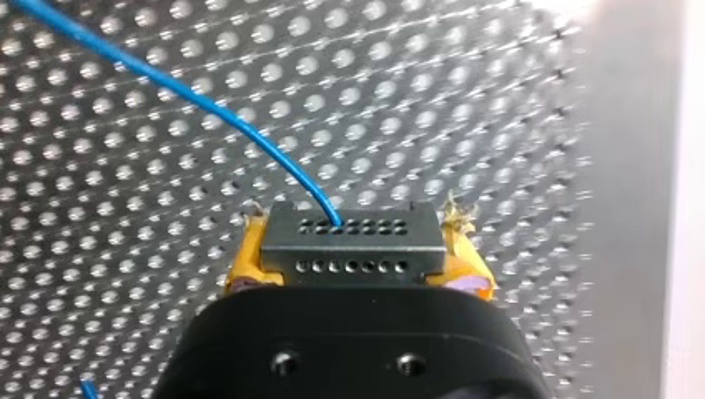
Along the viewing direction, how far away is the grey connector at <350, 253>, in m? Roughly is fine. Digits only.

0.12

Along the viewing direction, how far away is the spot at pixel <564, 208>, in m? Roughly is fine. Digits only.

0.32

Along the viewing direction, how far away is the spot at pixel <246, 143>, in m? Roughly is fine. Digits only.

0.32

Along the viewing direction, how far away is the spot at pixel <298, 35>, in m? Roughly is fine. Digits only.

0.30

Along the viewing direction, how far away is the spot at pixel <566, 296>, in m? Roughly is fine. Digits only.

0.34

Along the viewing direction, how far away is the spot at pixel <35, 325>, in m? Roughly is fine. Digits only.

0.38

